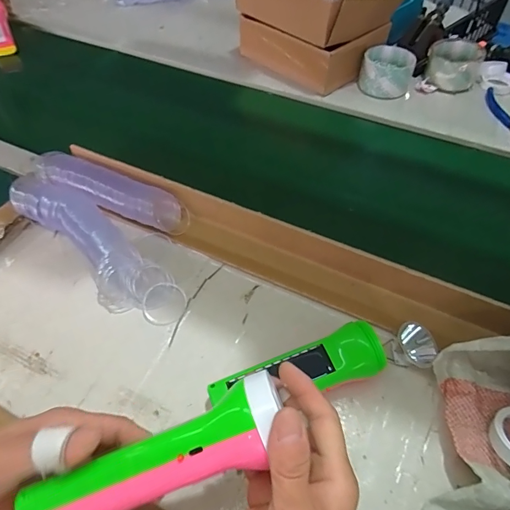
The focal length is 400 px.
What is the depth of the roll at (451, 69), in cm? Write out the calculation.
Opposite edges: (427, 55), (485, 55)
Actual span ~ 9.8 cm
Span in pixels = 485 - 427 = 58 px
Distance = focal length * actual span / span in pixels = 400 * 9.8 / 58 = 67.6 cm
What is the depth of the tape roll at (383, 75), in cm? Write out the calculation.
Opposite edges: (359, 70), (414, 70)
Actual span ~ 9.2 cm
Span in pixels = 414 - 359 = 55 px
Distance = focal length * actual span / span in pixels = 400 * 9.2 / 55 = 66.9 cm
